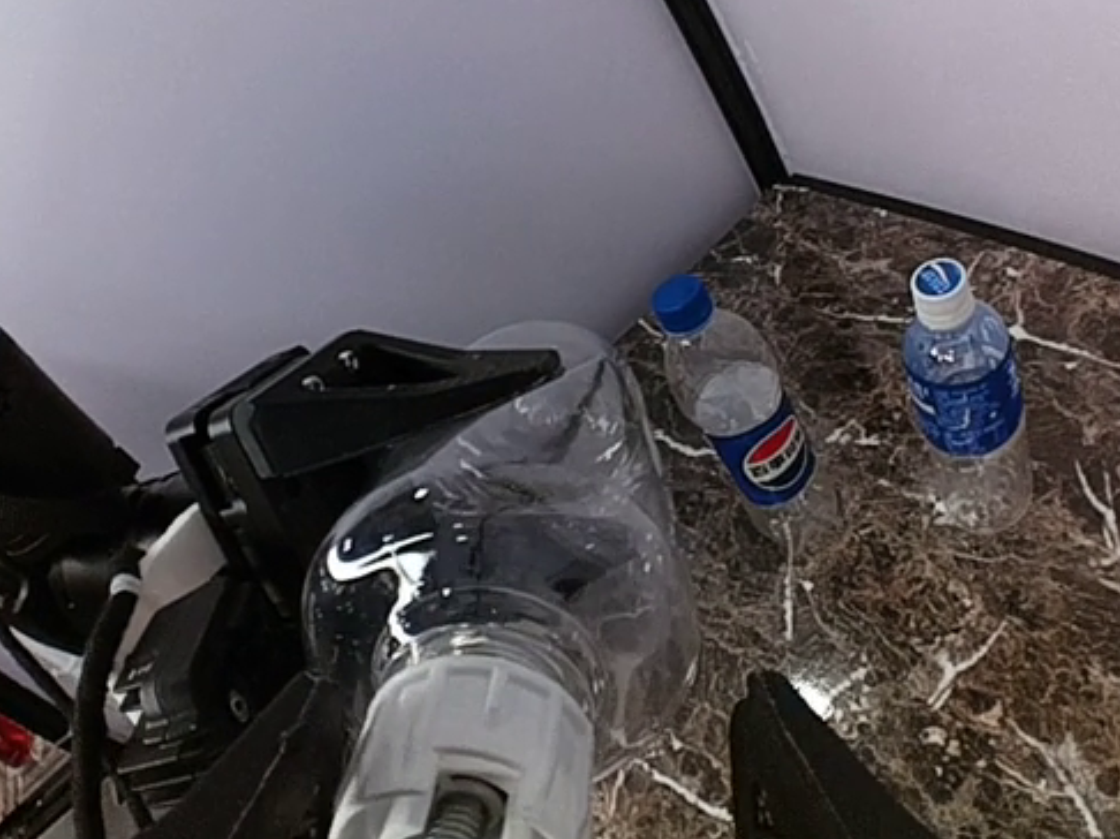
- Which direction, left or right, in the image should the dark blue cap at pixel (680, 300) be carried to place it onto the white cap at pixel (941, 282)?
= right
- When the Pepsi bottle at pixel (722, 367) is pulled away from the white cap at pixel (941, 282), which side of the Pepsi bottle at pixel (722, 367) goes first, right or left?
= left
